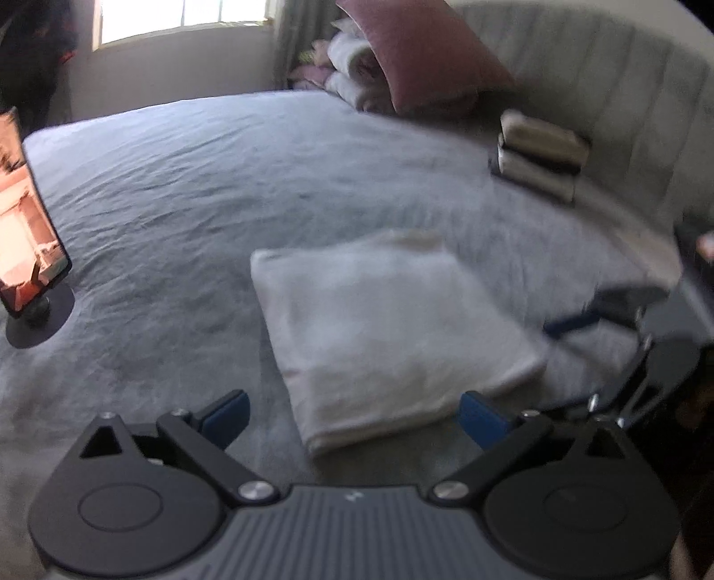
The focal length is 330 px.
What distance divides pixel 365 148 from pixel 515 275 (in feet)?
1.405

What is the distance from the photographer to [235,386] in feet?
0.613

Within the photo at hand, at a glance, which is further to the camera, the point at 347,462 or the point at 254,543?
the point at 347,462

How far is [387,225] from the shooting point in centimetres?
36.0

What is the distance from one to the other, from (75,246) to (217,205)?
18.0 cm

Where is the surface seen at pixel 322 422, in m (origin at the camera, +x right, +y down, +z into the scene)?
(-0.015, 0.052, 0.155)

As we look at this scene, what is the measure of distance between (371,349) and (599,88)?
3.703ft

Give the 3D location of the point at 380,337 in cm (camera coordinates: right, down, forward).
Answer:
(1.6, 1.4, 20.5)

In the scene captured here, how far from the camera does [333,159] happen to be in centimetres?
52.4

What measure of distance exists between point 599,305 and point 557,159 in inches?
18.27

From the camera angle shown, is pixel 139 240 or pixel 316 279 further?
pixel 139 240

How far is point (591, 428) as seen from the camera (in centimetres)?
7.8

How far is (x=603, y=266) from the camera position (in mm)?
384

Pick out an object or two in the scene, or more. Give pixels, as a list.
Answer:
- headboard (602, 75)
- window (178, 17)

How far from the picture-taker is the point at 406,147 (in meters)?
0.661

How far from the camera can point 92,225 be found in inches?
11.89

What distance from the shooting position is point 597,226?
0.514 metres

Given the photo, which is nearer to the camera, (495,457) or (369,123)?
(495,457)
